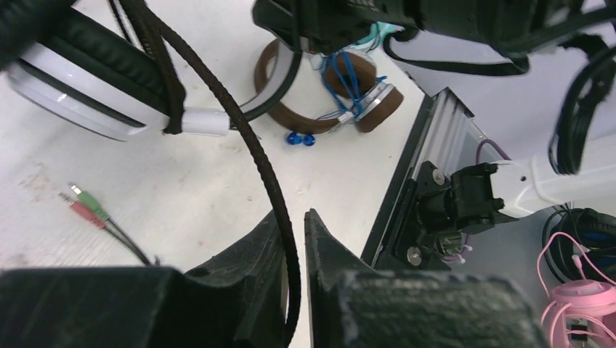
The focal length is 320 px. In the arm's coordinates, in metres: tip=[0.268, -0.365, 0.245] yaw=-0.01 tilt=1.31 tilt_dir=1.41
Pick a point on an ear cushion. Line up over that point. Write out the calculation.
Ear cushion: pixel (82, 40)
Spot straight below the gripper: (195, 261)
Offset right in the picture ≈ -0.105 m
Offset up in the picture ≈ 0.073 m
Picture right, in the arm's axes = (cos(yaw), sin(yaw)) = (cos(-0.01), sin(-0.01)) = (1.000, -0.010)
Picture up, in the arm's axes = (-sin(yaw), cos(yaw)) = (0.010, 1.000)
Move = offset right × picture right + offset up × picture up = -0.105 × (1.000, -0.010) + 0.073 × (0.010, 1.000) = (-0.104, 0.074) m
Goal = tip + move = (0.268, -0.365) + (-0.104, 0.074) = (0.164, -0.291) m
Distance to move = √((-0.104)² + 0.074²) = 0.128 m
Lined up to begin with (within 0.02 m)? 0.128 ≥ 0.02, so no
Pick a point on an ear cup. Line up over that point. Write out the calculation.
Ear cup: pixel (28, 16)
Spot straight below the gripper: (195, 261)
Offset right in the picture ≈ -0.122 m
Offset up in the picture ≈ 0.070 m
Picture right, in the arm's axes = (cos(yaw), sin(yaw)) = (cos(-0.01), sin(-0.01)) = (1.000, -0.010)
Picture up, in the arm's axes = (-sin(yaw), cos(yaw)) = (0.010, 1.000)
Move = offset right × picture right + offset up × picture up = -0.122 × (1.000, -0.010) + 0.070 × (0.010, 1.000) = (-0.121, 0.071) m
Goal = tip + move = (0.268, -0.365) + (-0.121, 0.071) = (0.147, -0.294) m
Distance to move = √((-0.121)² + 0.071²) = 0.140 m
Lined up to begin with (within 0.02 m)? 0.140 ≥ 0.02, so no
